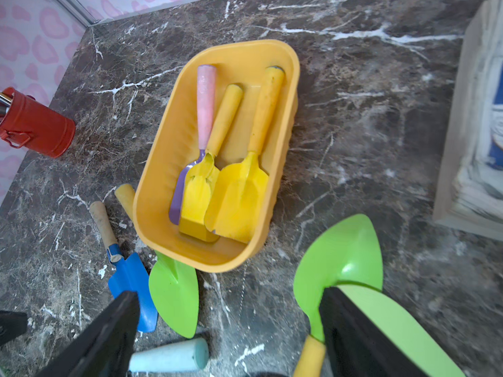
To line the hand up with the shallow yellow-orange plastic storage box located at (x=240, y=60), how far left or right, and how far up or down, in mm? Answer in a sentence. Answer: Centering the claw on the shallow yellow-orange plastic storage box means moving it 17 mm to the right and 78 mm up.
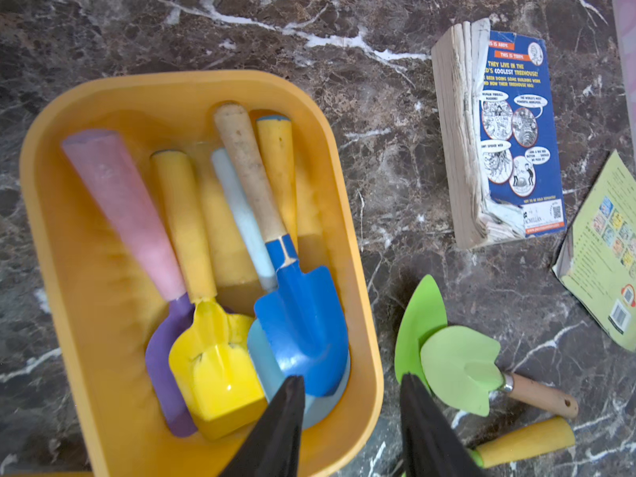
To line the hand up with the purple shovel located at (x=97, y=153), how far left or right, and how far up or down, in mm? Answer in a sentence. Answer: Centering the claw on the purple shovel located at (x=97, y=153) means moving it 135 mm to the left and 62 mm up.
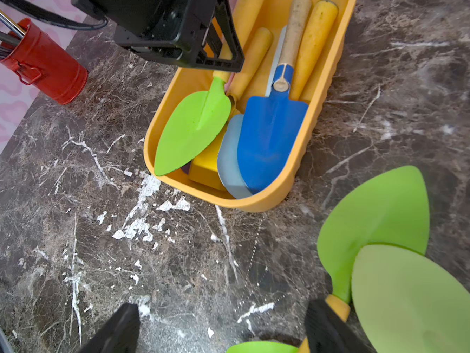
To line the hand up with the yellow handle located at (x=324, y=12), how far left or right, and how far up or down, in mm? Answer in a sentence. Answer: Centering the claw on the yellow handle located at (x=324, y=12) means moving it 106 mm to the right and 125 mm up.
